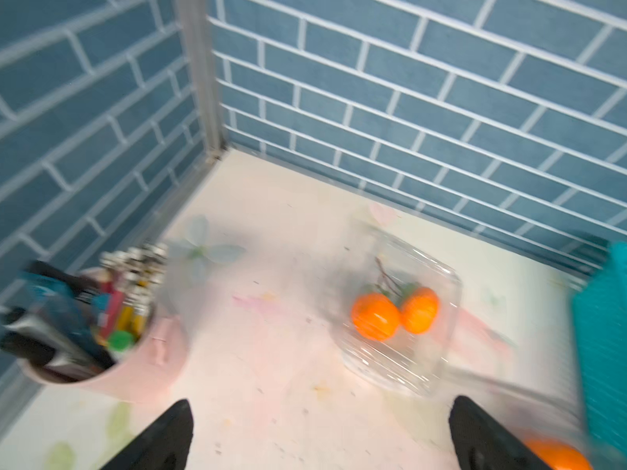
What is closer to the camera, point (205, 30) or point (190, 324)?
point (190, 324)

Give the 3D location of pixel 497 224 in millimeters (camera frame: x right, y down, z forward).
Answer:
(336, -16, 470)

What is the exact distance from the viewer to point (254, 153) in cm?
50.6

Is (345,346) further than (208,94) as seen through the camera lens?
No

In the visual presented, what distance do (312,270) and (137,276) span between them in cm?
24.0

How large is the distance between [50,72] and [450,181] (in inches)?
20.11

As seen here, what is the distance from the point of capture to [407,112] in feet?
1.233

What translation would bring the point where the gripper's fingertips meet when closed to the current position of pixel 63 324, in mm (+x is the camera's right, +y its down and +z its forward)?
(-198, 9, 116)

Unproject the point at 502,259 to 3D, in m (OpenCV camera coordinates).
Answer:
(0.346, 0.043, 0.467)

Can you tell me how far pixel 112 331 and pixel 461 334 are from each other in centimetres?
41.6

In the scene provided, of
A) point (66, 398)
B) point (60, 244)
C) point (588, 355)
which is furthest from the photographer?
point (588, 355)

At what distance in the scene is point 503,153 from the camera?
37.7 cm

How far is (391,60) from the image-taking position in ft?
1.105

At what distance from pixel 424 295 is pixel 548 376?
0.218 m

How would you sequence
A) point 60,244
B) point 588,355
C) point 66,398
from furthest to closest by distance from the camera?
point 588,355
point 60,244
point 66,398

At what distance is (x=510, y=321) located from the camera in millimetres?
398

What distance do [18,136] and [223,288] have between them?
24.4 cm

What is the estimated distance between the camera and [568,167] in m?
0.366

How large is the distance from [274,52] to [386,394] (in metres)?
0.447

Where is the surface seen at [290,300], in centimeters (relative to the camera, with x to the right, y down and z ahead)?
(-3.2, 8.9, 37.4)

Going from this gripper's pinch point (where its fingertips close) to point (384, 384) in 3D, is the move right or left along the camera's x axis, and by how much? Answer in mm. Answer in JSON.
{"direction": "right", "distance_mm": 88}

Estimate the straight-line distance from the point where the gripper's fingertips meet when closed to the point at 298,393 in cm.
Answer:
24.9

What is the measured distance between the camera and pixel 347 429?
0.292 meters

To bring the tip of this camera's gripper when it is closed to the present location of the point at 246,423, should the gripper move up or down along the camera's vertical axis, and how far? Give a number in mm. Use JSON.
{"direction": "down", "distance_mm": 142}

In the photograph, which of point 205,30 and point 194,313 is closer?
point 194,313

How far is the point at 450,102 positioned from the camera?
0.349m

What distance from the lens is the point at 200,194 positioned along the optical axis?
1.548 feet
